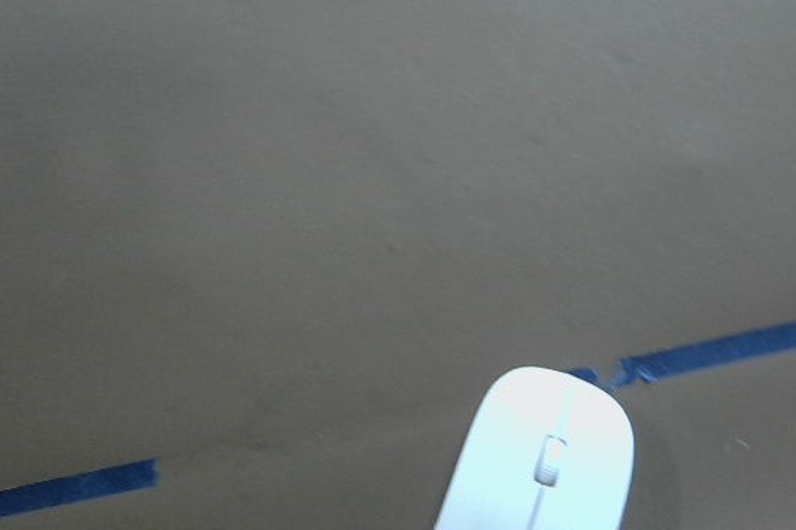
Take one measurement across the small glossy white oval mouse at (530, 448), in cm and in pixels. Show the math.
Physical size ≈ 5.7 cm
Edges: (462, 448), (632, 448)
Size in pixels = 632 − 462 = 170 px
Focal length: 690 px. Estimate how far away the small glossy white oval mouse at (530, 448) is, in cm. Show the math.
Distance = focal length × physical size / size in pixels = 690 × 5.7 / 170 = 23.1 cm
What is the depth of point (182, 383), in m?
0.258
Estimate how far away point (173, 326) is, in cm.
26.0
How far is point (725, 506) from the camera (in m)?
0.250
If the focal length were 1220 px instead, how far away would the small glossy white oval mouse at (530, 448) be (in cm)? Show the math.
Distance = focal length × physical size / size in pixels = 1220 × 5.7 / 170 = 40.9 cm
